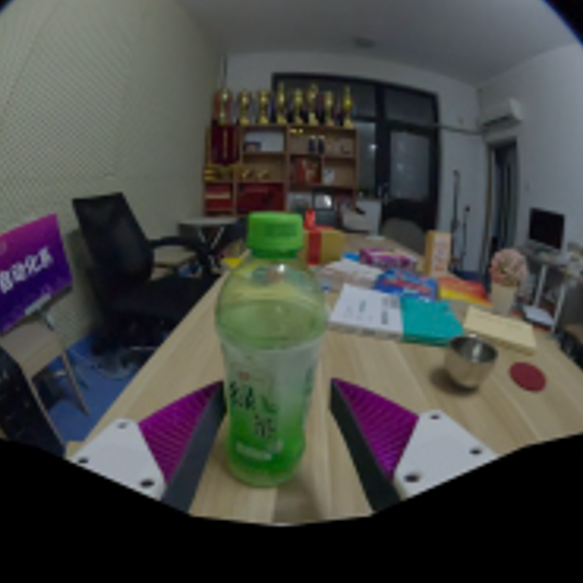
is the camera less than 70 mm away from the green-capped bottle located at (272, 357)
Return a boolean.
Answer: False
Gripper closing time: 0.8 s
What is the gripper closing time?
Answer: 0.8 s
When you look at this photo, can you tell me which of the two, the table located at (165, 367) or the small metal cup located at (471, 363), is positioned farther away from the camera that took it?
Answer: The table sits farther back.
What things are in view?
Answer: Bottle, metal cup, books, flowers, office chair, trophies, shelves, monitor, table
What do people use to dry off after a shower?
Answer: A towel
Is the gap between the camera and the spot at pixel (234, 486) smaller than 91 mm? Return a boolean.
Answer: False
What's the distance to the spot at pixel (386, 80) from the camera position? Answer in millimetres.
Answer: 2324 mm from the camera.
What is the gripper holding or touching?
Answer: Nothing clearly; a bottle stands between its jaws
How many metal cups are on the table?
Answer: One
